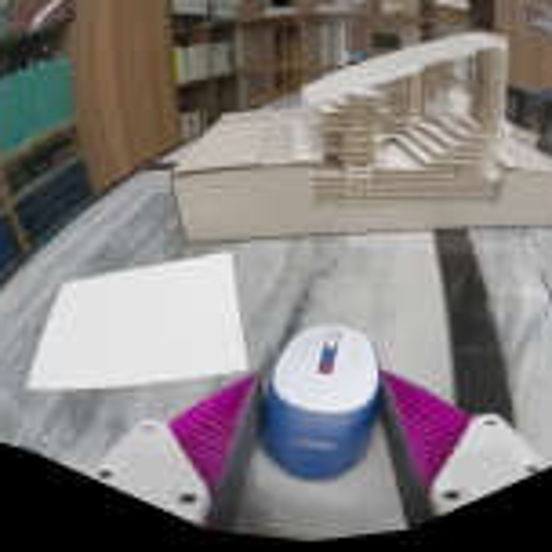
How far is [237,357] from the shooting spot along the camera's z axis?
0.23m

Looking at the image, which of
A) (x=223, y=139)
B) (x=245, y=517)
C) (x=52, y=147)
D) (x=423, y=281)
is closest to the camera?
(x=245, y=517)

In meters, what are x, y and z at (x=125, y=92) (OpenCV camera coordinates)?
(-0.786, -0.888, 1.260)

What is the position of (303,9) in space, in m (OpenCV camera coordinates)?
(0.158, -2.208, 1.937)

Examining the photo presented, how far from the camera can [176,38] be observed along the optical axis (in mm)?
1875

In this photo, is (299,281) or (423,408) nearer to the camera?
(423,408)

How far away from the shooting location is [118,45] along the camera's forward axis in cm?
108.1

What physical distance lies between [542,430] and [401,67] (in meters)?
0.35

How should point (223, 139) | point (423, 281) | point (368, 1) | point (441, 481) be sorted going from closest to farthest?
point (441, 481), point (423, 281), point (223, 139), point (368, 1)

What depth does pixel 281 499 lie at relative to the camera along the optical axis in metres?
0.15

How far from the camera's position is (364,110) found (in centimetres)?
26.3

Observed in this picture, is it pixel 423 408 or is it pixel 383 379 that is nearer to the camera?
pixel 423 408

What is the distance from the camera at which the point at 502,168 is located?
11.53 inches

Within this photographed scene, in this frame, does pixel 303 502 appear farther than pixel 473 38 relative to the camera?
No

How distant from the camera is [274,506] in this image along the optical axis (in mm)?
142

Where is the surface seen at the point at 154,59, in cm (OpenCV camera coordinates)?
(-72.1, -117.5, 136.9)

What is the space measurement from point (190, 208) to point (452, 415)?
0.31 metres

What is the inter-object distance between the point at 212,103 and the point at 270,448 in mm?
2453

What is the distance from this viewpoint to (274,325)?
0.25 meters

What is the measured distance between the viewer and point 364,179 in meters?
0.31

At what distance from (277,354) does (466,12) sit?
3370 mm

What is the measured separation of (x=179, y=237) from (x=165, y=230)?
34mm

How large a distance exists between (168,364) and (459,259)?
297 millimetres
